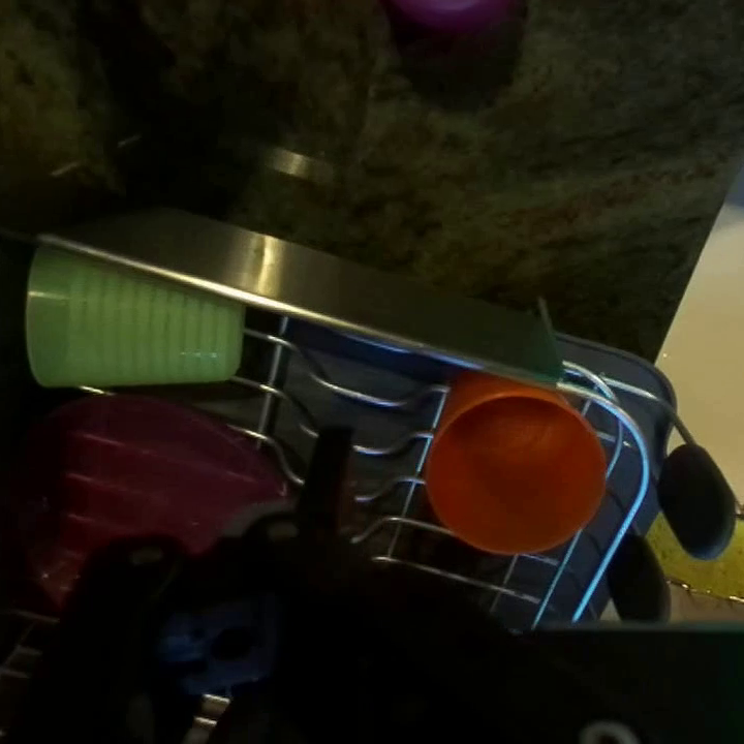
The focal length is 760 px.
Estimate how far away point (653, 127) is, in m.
0.38
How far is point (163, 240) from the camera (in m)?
0.33
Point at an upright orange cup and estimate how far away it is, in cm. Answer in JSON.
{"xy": [515, 469], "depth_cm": 36.2}
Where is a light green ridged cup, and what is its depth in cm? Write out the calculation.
Pixel: (132, 321)
Endpoints: (25, 316), (243, 326)
Apparent span = √((243 − 25)² + (326 − 316)²) = 218 px
True span ≈ 8.9 cm
Depth = focal length × true span ÷ apparent span = 760 × 8.9 ÷ 218 = 31.0 cm
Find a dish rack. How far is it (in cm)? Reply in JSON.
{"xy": [366, 400], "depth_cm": 42.9}
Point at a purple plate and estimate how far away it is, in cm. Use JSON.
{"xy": [150, 466], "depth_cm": 43.3}
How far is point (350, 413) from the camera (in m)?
0.43
